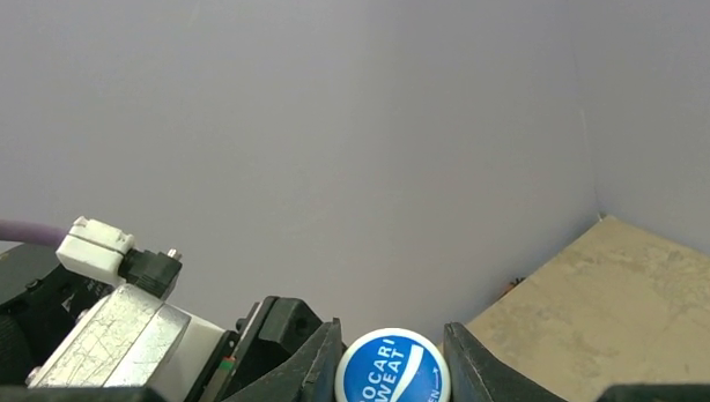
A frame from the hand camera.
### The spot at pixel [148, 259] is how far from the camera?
18 cm

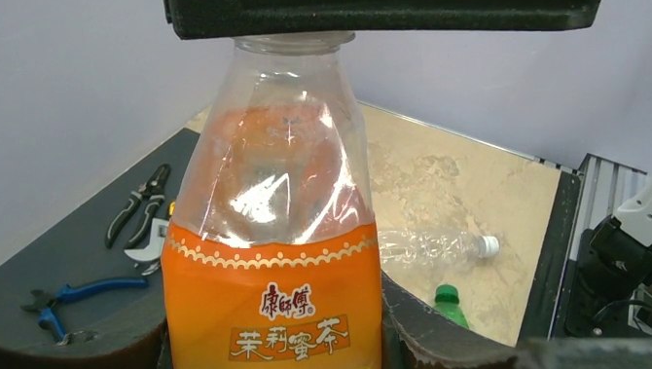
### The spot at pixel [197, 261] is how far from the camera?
8 cm

